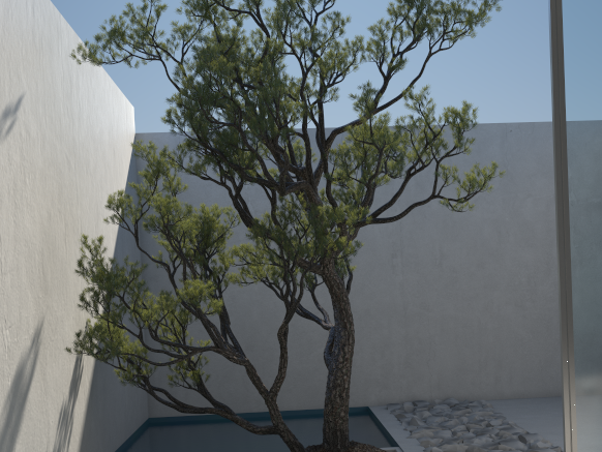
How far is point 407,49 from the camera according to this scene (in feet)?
18.4

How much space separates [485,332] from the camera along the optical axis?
29.5 feet

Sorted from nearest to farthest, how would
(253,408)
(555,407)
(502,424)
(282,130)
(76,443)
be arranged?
(282,130) → (76,443) → (502,424) → (555,407) → (253,408)

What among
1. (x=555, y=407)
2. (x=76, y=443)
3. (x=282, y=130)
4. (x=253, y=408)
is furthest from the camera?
(x=253, y=408)

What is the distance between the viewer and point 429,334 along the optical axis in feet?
29.4

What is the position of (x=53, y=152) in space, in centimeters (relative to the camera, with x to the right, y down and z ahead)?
(-147, -43, 561)

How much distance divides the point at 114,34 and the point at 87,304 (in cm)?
158

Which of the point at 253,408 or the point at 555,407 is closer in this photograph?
the point at 555,407

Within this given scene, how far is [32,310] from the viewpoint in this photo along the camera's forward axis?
16.1ft

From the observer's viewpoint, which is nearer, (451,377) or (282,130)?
(282,130)

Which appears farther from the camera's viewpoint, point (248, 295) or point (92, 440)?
point (248, 295)

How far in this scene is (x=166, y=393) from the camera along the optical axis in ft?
20.0

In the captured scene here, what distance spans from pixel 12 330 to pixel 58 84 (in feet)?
6.35

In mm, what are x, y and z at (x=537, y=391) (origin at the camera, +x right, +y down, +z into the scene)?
(2369, 1653, 8960)

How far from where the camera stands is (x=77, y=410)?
5790 millimetres

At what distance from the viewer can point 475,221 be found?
9.06 m

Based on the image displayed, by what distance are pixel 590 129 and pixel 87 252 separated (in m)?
4.12

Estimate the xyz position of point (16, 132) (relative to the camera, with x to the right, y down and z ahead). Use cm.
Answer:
(-145, -47, 483)

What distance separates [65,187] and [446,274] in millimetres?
4337

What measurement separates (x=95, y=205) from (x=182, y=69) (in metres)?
1.86

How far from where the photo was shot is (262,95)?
488 centimetres

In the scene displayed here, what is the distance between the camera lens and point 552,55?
3.18 m

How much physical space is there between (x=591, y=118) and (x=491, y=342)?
6.06 metres
